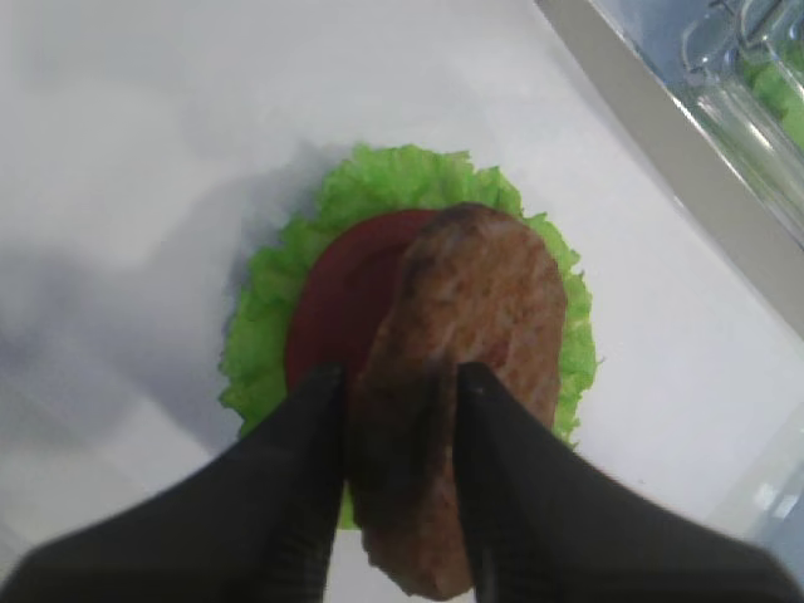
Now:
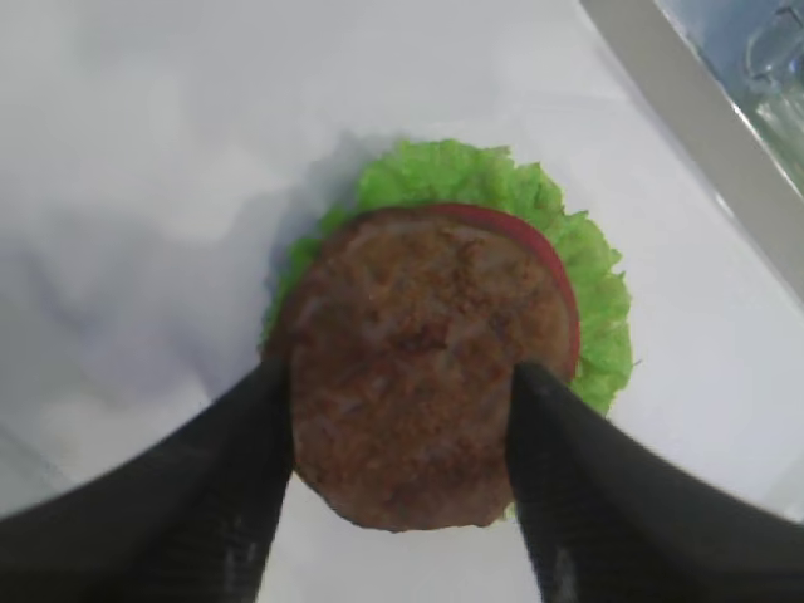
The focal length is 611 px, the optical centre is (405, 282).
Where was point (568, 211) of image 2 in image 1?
[527, 214]
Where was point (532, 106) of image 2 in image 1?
[483, 108]
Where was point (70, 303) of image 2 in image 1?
[19, 337]
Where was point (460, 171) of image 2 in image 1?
[421, 177]
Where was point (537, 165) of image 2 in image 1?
[496, 169]
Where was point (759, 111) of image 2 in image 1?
[699, 102]
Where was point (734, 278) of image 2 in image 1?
[685, 265]
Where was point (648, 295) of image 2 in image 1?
[607, 288]
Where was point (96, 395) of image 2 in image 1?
[52, 432]
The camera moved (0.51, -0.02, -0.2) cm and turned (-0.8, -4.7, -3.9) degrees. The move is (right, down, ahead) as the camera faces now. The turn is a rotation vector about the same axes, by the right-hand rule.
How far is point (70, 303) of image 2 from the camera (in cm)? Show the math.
Match in image 1: (19, 337)
Lens distortion: small
Without the rotation = (19, 337) rotated by (0.8, 4.7, 3.9) degrees = (84, 303)
Disparity in x = 84 - 70 = 14 px
Pixels from centre = 84 - 405 = -321 px
Depth = (focal length * move right - pixels from centre * move ahead) / disparity = (611 * 0.51 - (-321) * (-0.2)) / 14 = (311.61 - 64.2) / 14 = 247.41 / 14 = 17.7 cm
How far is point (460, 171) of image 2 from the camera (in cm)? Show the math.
Match in image 1: (421, 177)
Lens distortion: small
Without the rotation = (421, 177) rotated by (0.8, 4.7, 3.9) degrees = (479, 171)
Disparity in x = 479 - 460 = 19 px
Pixels from centre = 479 - 405 = 74 px
Depth = (focal length * move right - pixels from centre * move ahead) / disparity = (611 * 0.51 - 74 * (-0.2)) / 19 = (311.61 - (-14.8)) / 19 = 326.41 / 19 = 17.2 cm
